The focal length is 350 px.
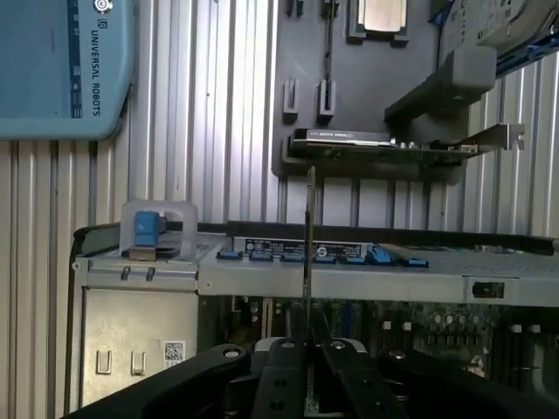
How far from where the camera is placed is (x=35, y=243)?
1.164 feet

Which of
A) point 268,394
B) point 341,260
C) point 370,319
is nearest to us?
point 268,394

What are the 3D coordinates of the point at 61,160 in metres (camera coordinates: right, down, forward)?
(-0.227, -0.056, 0.355)

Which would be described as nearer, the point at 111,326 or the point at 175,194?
the point at 111,326

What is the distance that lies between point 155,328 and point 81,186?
0.23 m

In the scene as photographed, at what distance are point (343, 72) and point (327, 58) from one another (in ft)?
0.07

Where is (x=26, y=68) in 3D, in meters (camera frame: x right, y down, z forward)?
(-0.239, -0.138, 0.323)

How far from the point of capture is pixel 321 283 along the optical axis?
0.20 metres

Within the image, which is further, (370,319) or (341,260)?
(370,319)

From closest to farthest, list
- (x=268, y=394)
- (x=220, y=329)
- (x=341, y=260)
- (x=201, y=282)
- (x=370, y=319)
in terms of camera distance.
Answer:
1. (x=268, y=394)
2. (x=201, y=282)
3. (x=341, y=260)
4. (x=220, y=329)
5. (x=370, y=319)

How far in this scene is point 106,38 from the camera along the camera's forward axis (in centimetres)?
32.0

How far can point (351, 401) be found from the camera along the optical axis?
0.08 m

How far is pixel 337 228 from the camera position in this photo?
358mm

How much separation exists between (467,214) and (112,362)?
367 millimetres

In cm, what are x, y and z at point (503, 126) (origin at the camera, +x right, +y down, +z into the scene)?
(16.8, -6.5, 25.4)

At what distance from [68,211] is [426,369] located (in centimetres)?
37.3

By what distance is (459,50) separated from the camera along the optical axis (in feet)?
0.75

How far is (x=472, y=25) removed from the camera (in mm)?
304

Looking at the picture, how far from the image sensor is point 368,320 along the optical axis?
0.35 metres

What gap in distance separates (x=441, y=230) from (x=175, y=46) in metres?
0.35

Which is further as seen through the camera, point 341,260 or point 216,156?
point 216,156

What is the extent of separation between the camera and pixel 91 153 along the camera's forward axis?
35.7cm

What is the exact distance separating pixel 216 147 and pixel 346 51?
170mm
